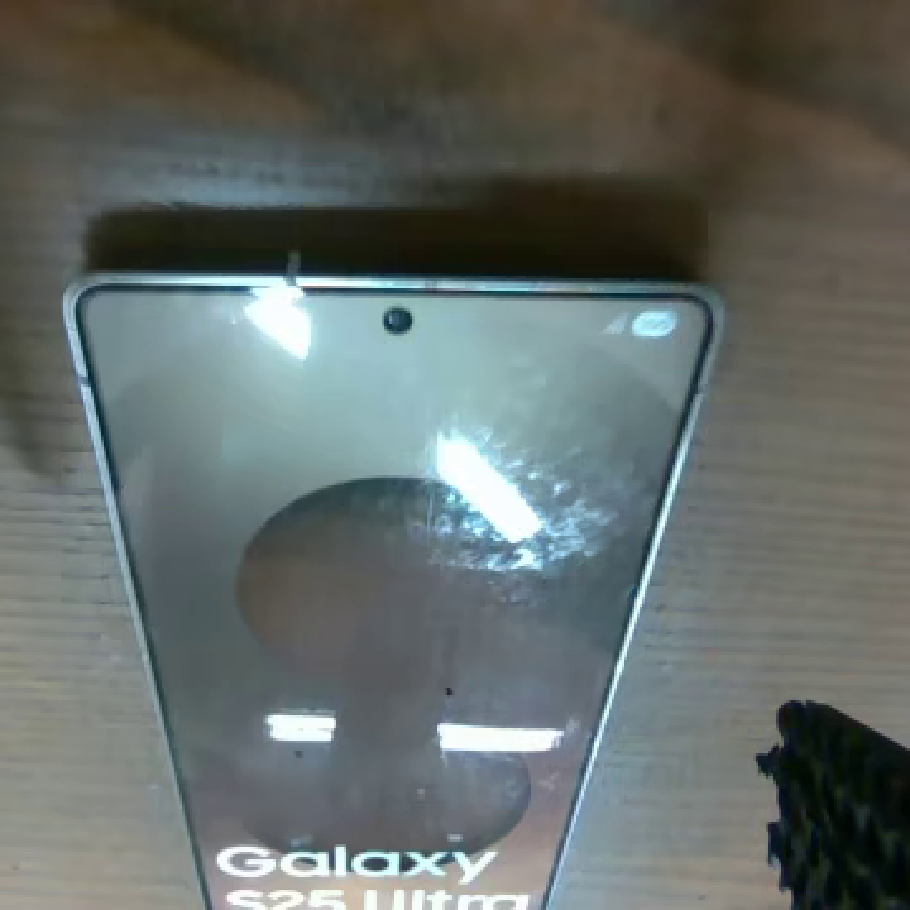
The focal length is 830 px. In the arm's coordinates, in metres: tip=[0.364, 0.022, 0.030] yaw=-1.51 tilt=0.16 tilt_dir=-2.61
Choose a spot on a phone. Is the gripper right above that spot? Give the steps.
Phone: at (393, 443)
Going straight down, the gripper lands at: (370, 571)
Gap right in the image ≈ 0.003 m
Gap up in the image ≈ 0.023 m
Image right, in the arm's axes = (cos(yaw), sin(yaw)) = (cos(-1.51), sin(-1.51)) = (0.061, -0.998)
Image up, in the arm's axes = (-sin(yaw), cos(yaw)) = (0.998, 0.061)
Move = gap right * image right + gap up * image up = 0.003 * (0.061, -0.998) + 0.023 * (0.998, 0.061) = (0.023, -0.002) m
Target = tip + move = (0.364, 0.022) + (0.023, -0.002) = (0.387, 0.020) m
Distance to move = sqrt(0.023^2 + (-0.002)^2) = 0.023 m
Lined up (within 0.02 m)? 0.023 >= 0.02, so no
